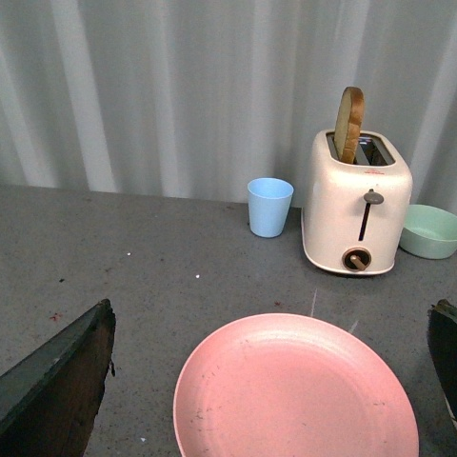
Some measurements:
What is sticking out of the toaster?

A brown slice that looks like bread is sticking out of the toaster's slot.

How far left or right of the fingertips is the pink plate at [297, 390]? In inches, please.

right by 2.2

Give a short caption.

Kitchen items on a dark grey surface

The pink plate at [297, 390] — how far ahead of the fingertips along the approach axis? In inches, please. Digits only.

7.3

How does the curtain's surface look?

The pale grey curtain hangs in soft vertical folds.

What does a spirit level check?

Whether a surface is level or plumb

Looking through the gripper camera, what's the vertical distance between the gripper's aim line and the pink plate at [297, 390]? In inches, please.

down by 10.7

